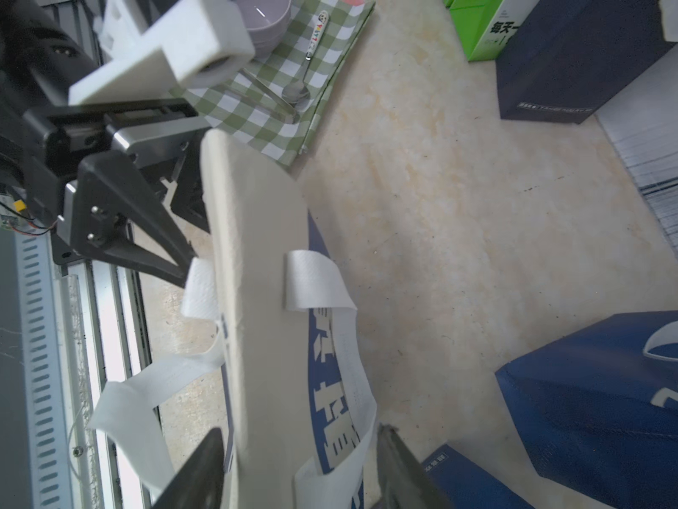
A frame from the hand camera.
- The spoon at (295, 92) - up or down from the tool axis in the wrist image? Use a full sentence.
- In the camera picture, the vertical way to aim at the spoon at (295, 92) is up.
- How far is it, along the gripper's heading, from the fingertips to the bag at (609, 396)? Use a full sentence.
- The gripper's remaining advance to be level with the bag at (609, 396) is 9.8 centimeters.
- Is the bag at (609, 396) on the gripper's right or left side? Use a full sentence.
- With respect to the fingers, the bag at (609, 396) is located on the right.
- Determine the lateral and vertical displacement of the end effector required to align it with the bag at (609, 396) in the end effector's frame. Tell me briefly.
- Move the gripper 24.0 centimeters right and 9.4 centimeters down.
